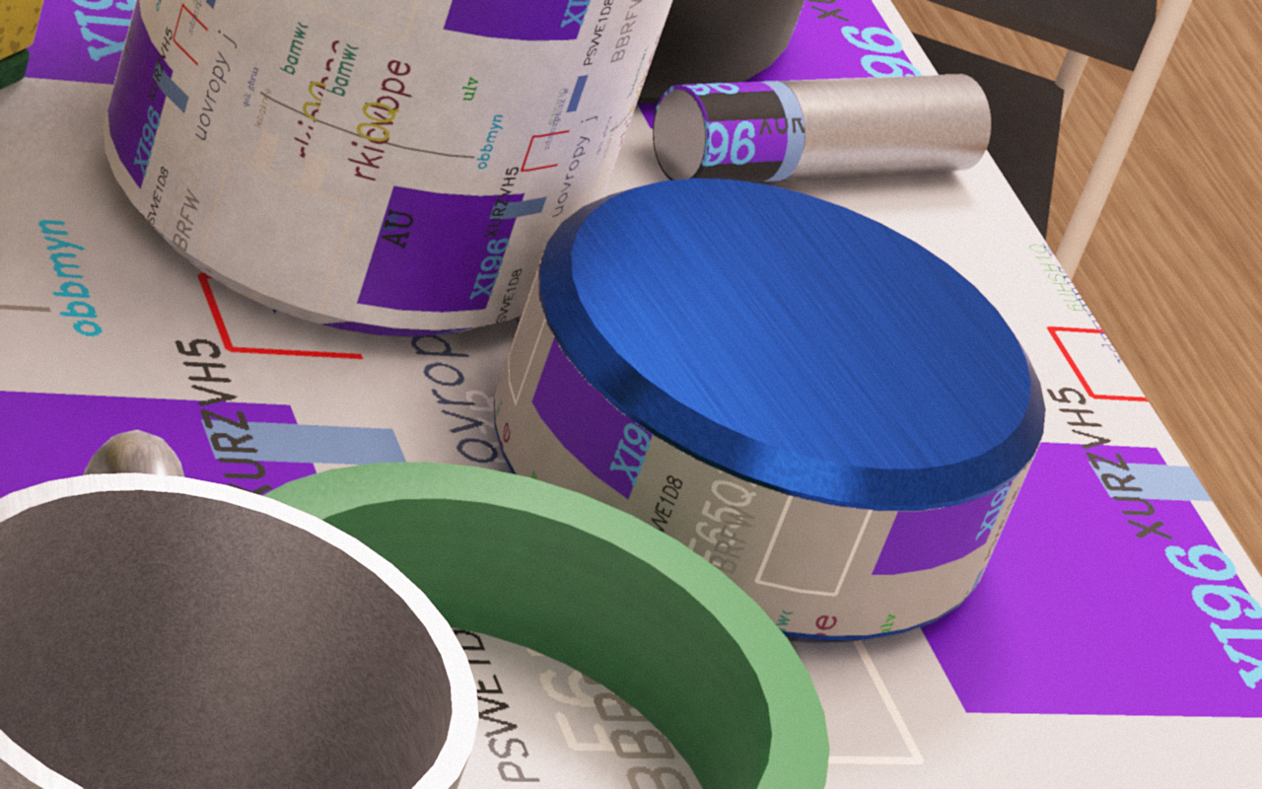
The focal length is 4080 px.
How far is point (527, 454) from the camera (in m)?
0.641
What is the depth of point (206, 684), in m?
0.509
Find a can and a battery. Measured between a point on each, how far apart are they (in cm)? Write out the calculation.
Can: pixel (776, 398), depth ≈ 62.8 cm
Battery: pixel (821, 128), depth ≈ 74.4 cm
Difference across the image ≈ 5.1 cm
Depth difference = 74.4 - 62.8 = 11.6 cm
Total distance = √(difference across the image² + depth difference²) = √(5.1² + 11.6²) = 12.7 cm
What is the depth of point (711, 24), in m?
0.753
